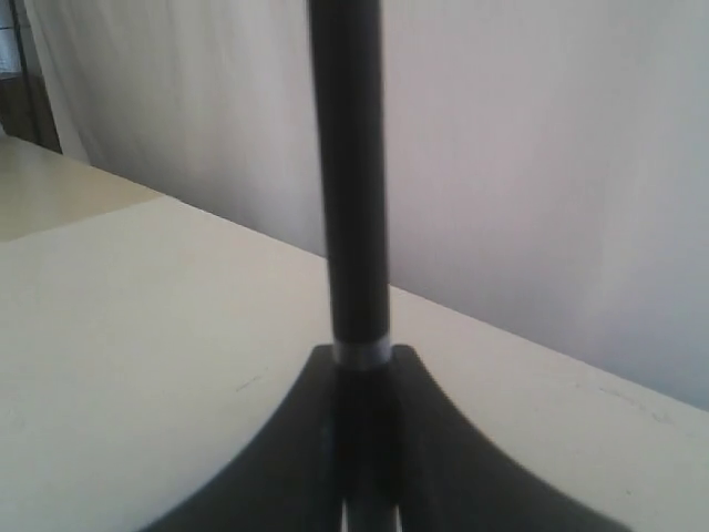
Find the real distance, not the image one, between point (513, 131) and the brush handle at pixel (349, 177). Tell me briefly.
I'd say 60.9 cm.
Tell me the distance between the camera and point (552, 149). Tell me briefly.
About 61.2 cm from the camera.
Camera distance of the brush handle at pixel (349, 177)? Tell me briefly.
The depth is 8.1 cm.
How much farther away does point (104, 136) sit than point (57, 303)? Tell me briefly.
That's about 122.3 cm.
Can you tell how far point (513, 131) is from the camera? Tell me briefly.
About 64.6 cm.
